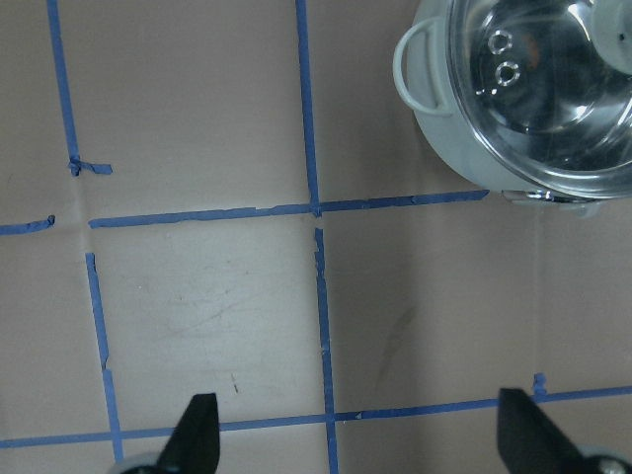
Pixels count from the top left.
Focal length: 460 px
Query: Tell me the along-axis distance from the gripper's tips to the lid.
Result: Close to 279mm.
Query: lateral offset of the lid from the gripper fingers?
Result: Just about 198mm to the right.
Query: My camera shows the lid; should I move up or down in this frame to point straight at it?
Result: The answer is up.
